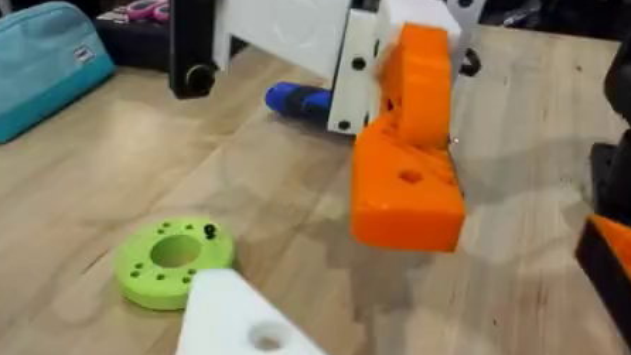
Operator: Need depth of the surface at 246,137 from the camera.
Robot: 0.580 meters
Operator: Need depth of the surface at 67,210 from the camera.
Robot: 0.470 meters
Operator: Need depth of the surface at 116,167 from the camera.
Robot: 0.529 meters
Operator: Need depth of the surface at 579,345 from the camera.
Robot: 0.340 meters
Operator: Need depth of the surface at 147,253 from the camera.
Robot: 0.393 meters
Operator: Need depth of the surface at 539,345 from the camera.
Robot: 0.340 meters
